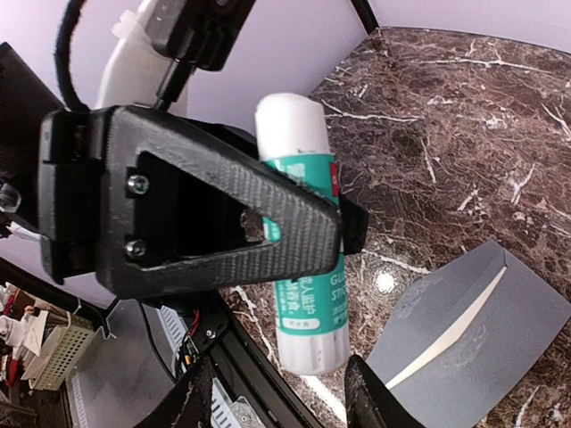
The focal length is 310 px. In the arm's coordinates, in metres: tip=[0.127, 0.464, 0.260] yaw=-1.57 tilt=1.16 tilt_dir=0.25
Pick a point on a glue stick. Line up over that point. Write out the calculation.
Glue stick: pixel (312, 320)
Where the gripper would land: (278, 369)
Error right in the image ≈ 0.020 m
Error up in the image ≈ 0.010 m
Image right, in the arm's axes = (cos(yaw), sin(yaw)) = (cos(-1.57), sin(-1.57)) = (0.001, -1.000)
Image up, in the arm's axes = (-sin(yaw), cos(yaw)) = (1.000, 0.001)
Move = error right × image right + error up × image up = 0.020 × (0.001, -1.000) + 0.010 × (1.000, 0.001) = (0.010, -0.020) m
New position = tip + move = (0.127, 0.464) + (0.010, -0.020) = (0.137, 0.444) m
Length of the move = √(0.010² + (-0.020)²) = 0.022 m
Lined up already (within 0.02 m)? 0.022 ≥ 0.02, so no
